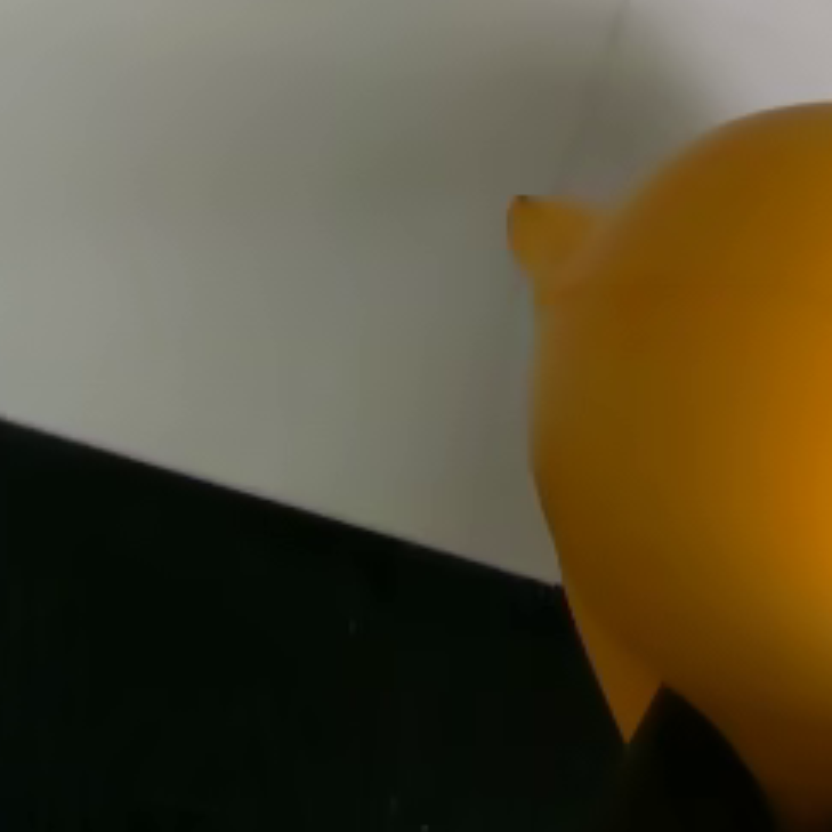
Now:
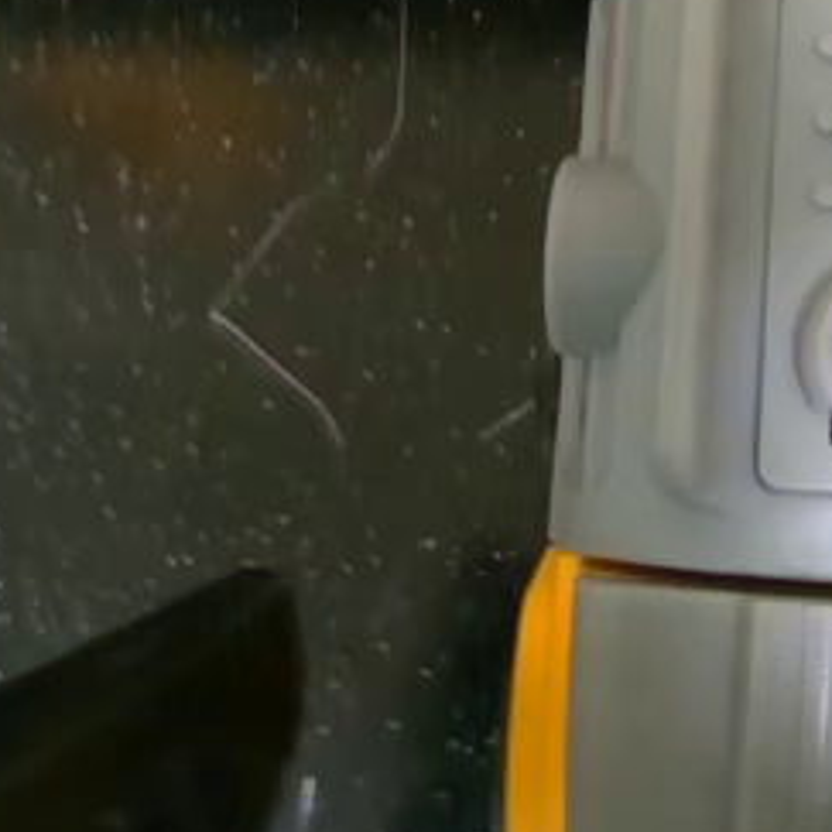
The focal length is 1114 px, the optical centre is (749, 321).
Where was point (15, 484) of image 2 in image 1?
out of view
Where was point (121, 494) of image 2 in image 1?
out of view
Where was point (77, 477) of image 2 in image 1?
out of view
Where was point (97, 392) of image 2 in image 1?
out of view
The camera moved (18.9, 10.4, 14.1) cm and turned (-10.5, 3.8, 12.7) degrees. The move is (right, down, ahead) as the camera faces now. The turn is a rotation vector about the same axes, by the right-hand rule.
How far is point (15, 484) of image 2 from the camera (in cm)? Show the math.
Match in image 1: out of view, so can't triangulate
Depth: about 13.6 cm
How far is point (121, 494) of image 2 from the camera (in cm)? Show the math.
Match in image 1: out of view, so can't triangulate
Depth: about 13.6 cm
